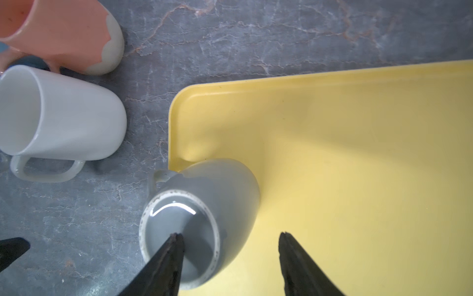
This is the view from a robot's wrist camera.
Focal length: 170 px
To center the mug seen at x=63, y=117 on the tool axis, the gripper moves 0.16 m to the left and 0.04 m up.
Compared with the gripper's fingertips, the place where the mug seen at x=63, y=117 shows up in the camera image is higher.
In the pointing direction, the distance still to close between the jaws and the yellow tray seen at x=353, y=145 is 0.08 m.
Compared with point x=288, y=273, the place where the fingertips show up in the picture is higher.
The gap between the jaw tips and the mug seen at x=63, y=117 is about 0.19 m.
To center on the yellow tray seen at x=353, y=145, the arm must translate right.
